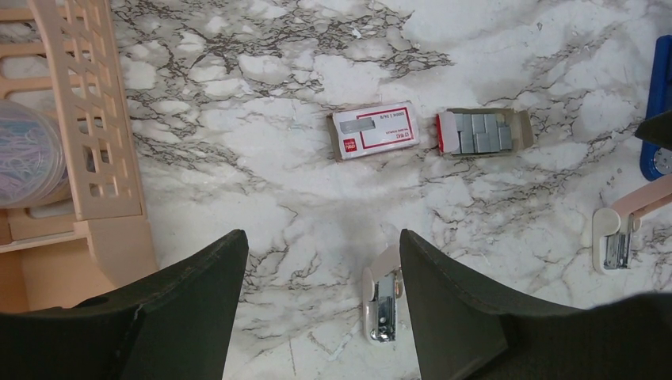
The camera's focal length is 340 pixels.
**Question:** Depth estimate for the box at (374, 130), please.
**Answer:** 272 millimetres.

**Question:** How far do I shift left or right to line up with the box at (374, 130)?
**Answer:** Right: 36 millimetres.

